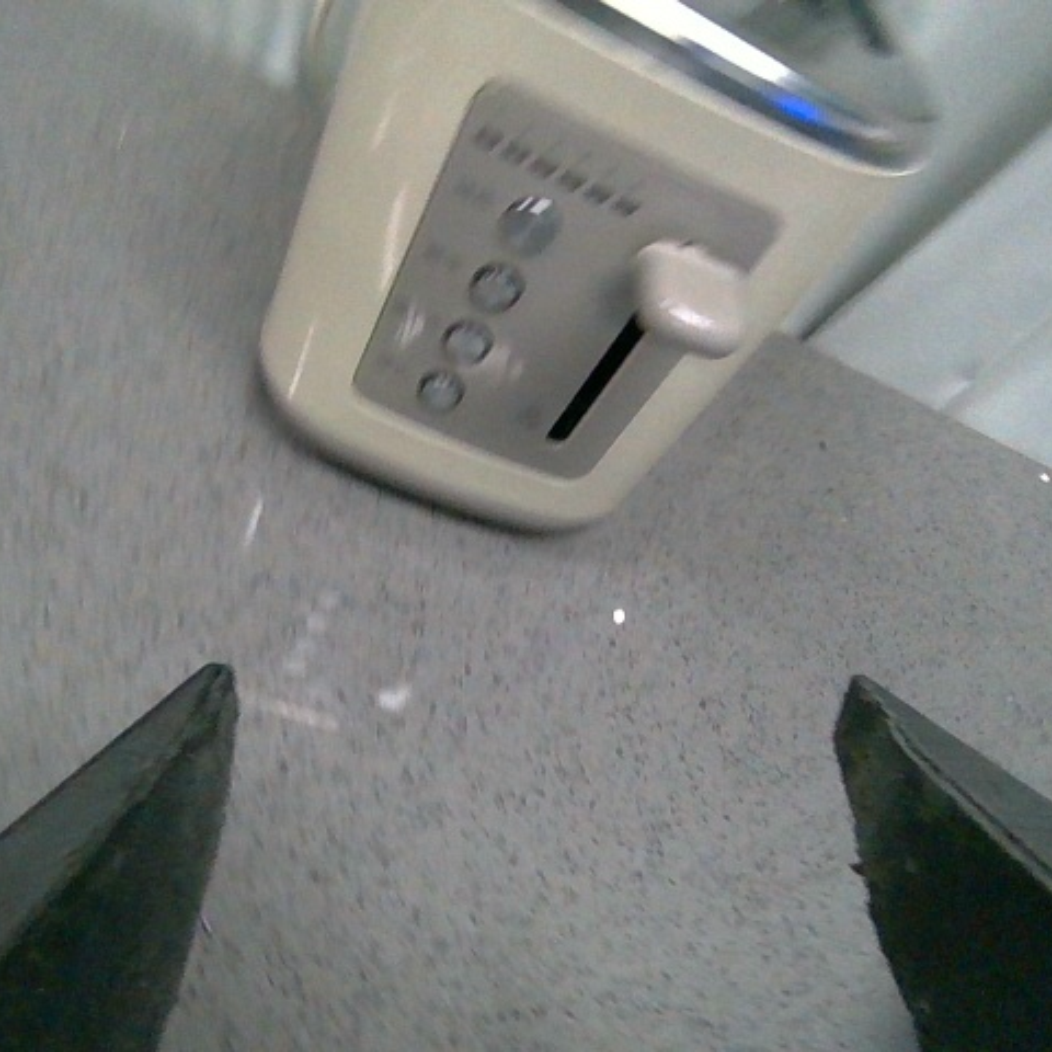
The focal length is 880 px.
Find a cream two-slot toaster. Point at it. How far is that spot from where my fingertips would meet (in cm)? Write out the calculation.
Where the fingertips would meet: at (537, 698), depth: about 10.2 cm
Cream two-slot toaster: at (573, 202), depth: about 21.7 cm
Forward = object depth - fingertip depth = 21.7 - 10.2 = 11.5 cm
Right of the fingertips: about 2.1 cm
Down from the fingertips: about -10.2 cm
Straight-line distance = sqrt(forward^2 + right^2 + down^2) = sqrt(11.5^2 + 2.1^2 + (-10.2)^2) = 15.5 cm
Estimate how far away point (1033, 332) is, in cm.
49.3
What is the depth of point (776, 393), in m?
0.484
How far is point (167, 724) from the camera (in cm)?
8.6
